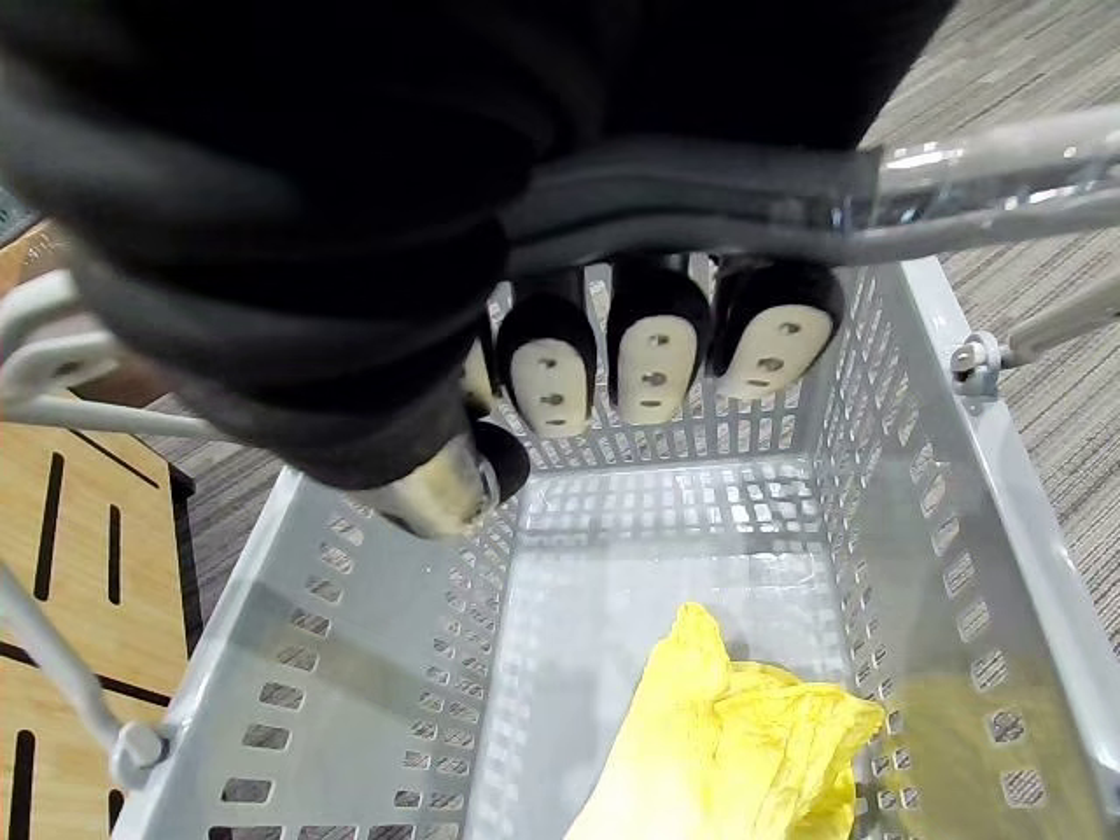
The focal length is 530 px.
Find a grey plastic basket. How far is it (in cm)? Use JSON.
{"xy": [391, 686], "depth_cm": 24.1}
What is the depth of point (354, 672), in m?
0.222
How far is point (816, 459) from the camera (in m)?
0.309
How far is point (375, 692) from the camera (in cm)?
23.2
